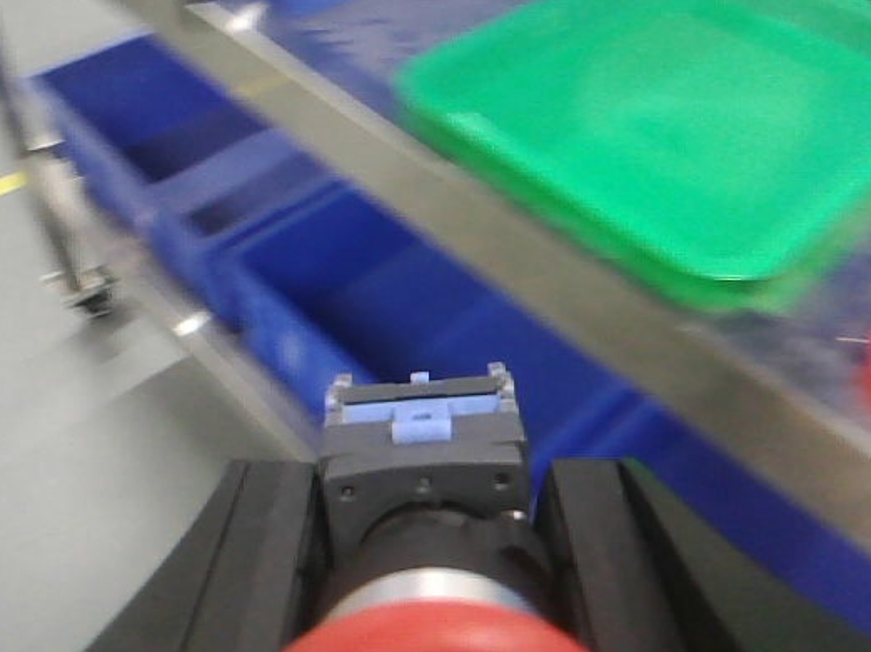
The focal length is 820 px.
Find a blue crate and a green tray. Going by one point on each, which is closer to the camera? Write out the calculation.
Blue crate: at (154, 137), depth ≈ 131.9 cm
Green tray: at (706, 110), depth ≈ 52.5 cm
Compare the depths: 52.5 < 131.9
Closer to the camera: green tray
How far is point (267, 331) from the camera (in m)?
0.93
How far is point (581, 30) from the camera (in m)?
0.59
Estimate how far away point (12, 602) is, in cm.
119.8
